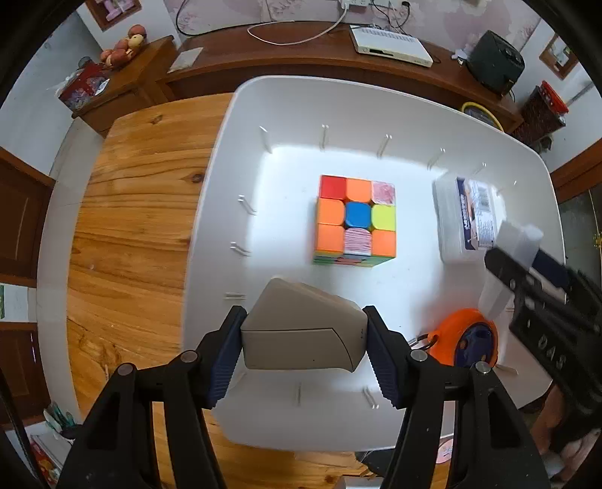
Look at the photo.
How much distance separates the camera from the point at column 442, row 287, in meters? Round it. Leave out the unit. 0.19
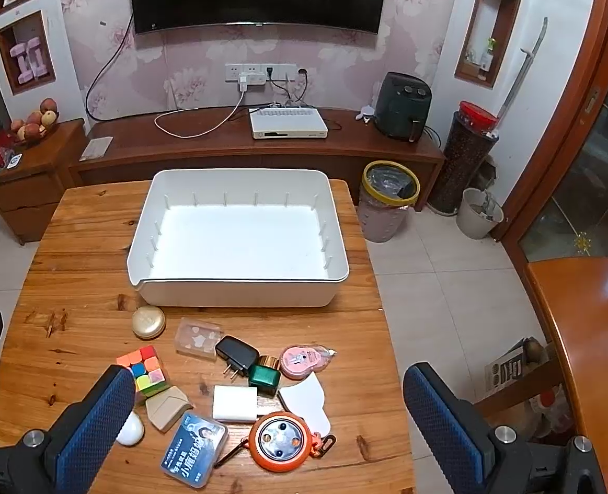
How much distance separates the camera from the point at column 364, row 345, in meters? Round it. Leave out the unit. 0.46
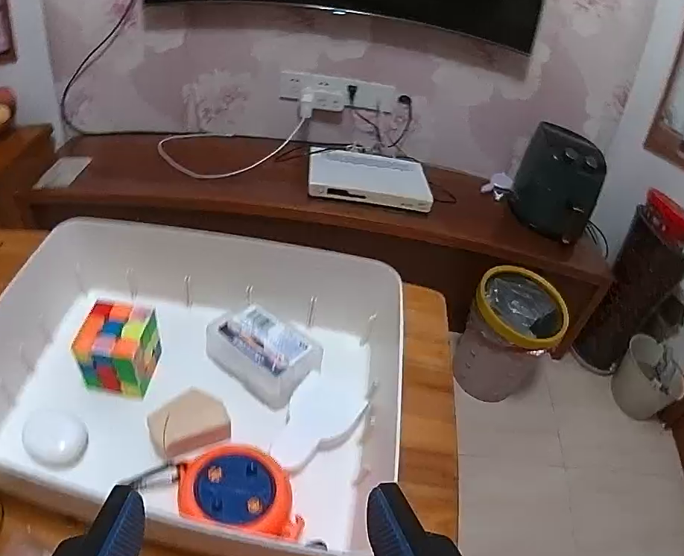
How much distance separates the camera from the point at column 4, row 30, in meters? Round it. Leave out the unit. 1.01
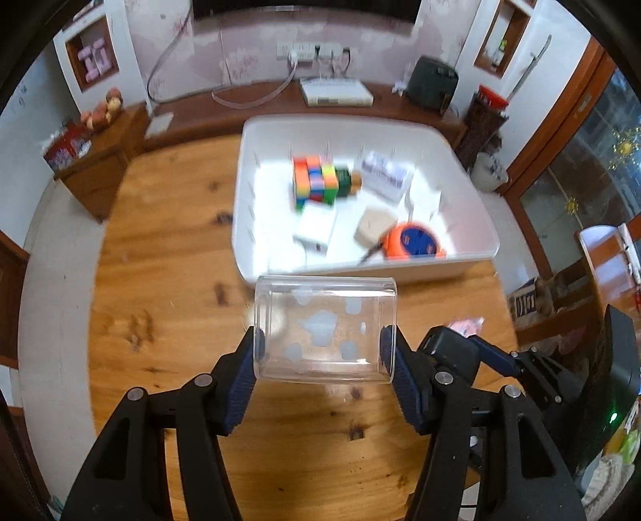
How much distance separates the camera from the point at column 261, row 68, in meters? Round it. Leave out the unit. 0.95
